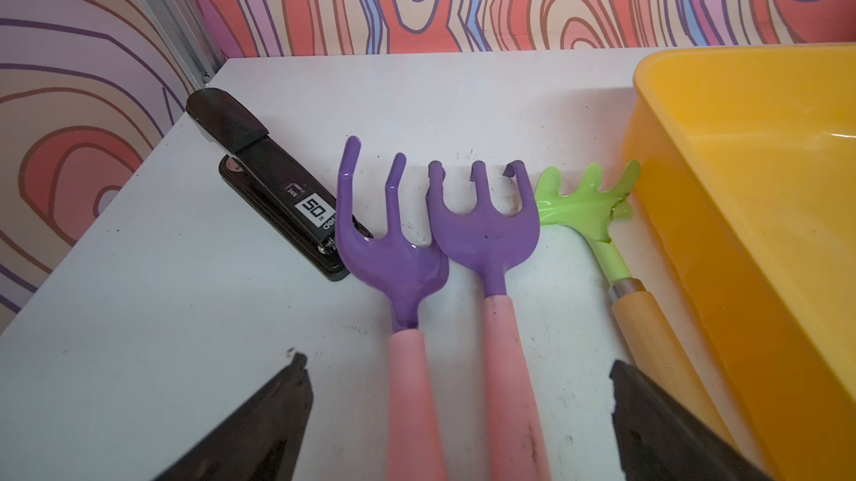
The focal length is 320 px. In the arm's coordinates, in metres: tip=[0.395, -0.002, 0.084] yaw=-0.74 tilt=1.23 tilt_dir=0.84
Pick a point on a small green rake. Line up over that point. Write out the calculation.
Small green rake: at (586, 205)
Spot straight below the gripper: (457, 435)
Error right in the image ≈ 0.090 m
Error up in the image ≈ 0.123 m
Image right, in the arm's axes = (cos(yaw), sin(yaw)) = (cos(-0.74), sin(-0.74)) = (0.738, -0.674)
Image up, in the arm's axes = (-sin(yaw), cos(yaw)) = (0.674, 0.738)
Move = error right × image right + error up × image up = 0.090 × (0.738, -0.674) + 0.123 × (0.674, 0.738) = (0.149, 0.030) m
Goal = tip + move = (0.395, -0.002) + (0.149, 0.030) = (0.544, 0.028) m
Length of the move = √(0.149² + 0.030²) = 0.152 m
Lined up before the move (within 0.02 m)? 0.152 ≥ 0.02, so no
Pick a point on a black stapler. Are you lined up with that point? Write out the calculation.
Black stapler: at (275, 189)
Spot straight below the gripper: (457, 435)
Error right in the image ≈ -0.106 m
Error up in the image ≈ 0.106 m
Image right, in the arm's axes = (cos(yaw), sin(yaw)) = (cos(-0.74), sin(-0.74)) = (0.738, -0.674)
Image up, in the arm's axes = (-sin(yaw), cos(yaw)) = (0.674, 0.738)
Move = error right × image right + error up × image up = -0.106 × (0.738, -0.674) + 0.106 × (0.674, 0.738) = (-0.007, 0.150) m
Goal = tip + move = (0.395, -0.002) + (-0.007, 0.150) = (0.388, 0.148) m
Length of the move = √((-0.007)² + 0.150²) = 0.150 m
Lined up (within 0.02 m)? 0.150 ≥ 0.02, so no
